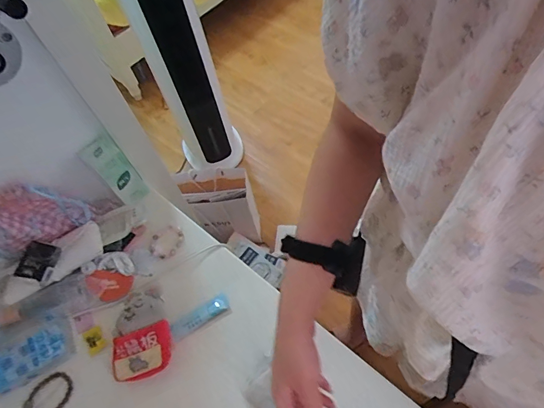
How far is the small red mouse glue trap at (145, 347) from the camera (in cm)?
58.3
